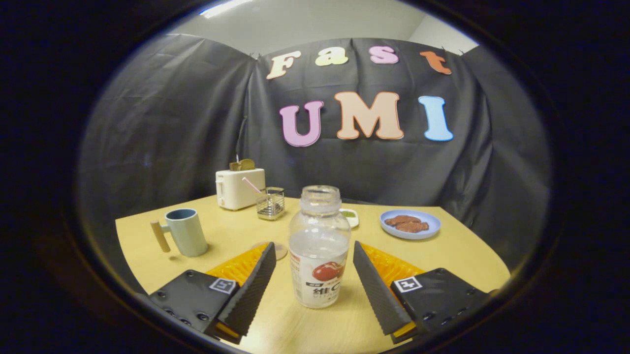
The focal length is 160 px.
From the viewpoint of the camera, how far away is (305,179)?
990mm

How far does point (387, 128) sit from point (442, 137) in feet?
1.012

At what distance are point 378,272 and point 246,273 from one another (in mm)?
88

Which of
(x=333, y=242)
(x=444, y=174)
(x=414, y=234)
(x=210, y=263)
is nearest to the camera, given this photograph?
(x=333, y=242)

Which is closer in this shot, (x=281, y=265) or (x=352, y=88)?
(x=281, y=265)

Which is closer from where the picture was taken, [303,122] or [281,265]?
[281,265]

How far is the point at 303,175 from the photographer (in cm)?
99.1

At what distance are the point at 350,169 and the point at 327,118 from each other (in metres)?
0.359

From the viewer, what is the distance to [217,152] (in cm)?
109.9

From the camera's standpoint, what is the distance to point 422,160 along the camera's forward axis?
0.685m

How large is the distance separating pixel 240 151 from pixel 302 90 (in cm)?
75.1

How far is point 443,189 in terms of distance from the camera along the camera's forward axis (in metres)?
0.649

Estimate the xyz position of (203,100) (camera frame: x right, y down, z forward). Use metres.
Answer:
(-0.918, -0.759, 0.856)

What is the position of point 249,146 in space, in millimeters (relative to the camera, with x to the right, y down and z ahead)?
(-562, -343, 1181)

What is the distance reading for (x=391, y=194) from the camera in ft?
2.585

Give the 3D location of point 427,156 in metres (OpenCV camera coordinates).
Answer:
(0.541, -0.157, 0.669)

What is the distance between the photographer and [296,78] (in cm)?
90.0

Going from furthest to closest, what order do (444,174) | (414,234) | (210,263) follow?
1. (444,174)
2. (414,234)
3. (210,263)

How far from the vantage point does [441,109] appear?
583 millimetres

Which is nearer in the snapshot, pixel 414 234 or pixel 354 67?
pixel 414 234

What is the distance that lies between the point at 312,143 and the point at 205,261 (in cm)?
84.9

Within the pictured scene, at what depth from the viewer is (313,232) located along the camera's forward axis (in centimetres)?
13.6

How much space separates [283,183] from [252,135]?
0.526 metres
